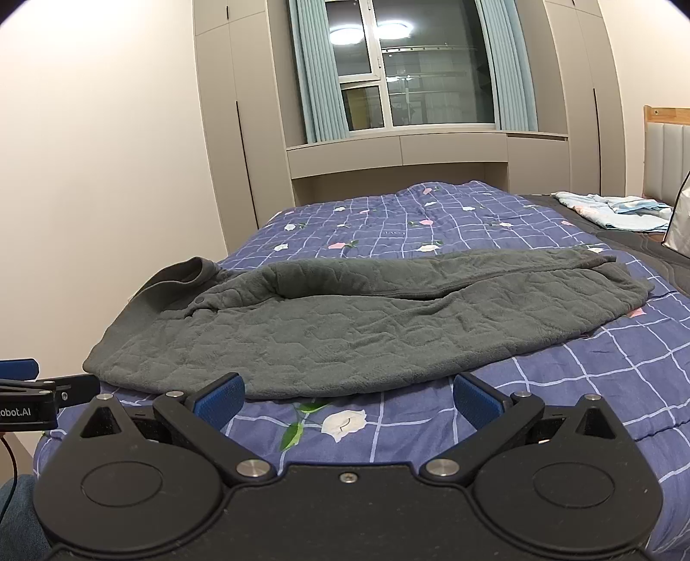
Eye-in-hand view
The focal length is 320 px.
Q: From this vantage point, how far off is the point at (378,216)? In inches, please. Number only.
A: 41.3
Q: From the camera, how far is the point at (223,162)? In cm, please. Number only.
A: 191.0
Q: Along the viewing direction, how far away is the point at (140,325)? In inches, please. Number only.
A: 17.2
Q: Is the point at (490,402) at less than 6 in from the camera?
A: yes
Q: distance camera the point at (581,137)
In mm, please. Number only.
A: 1531
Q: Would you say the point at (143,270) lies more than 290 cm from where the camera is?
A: no
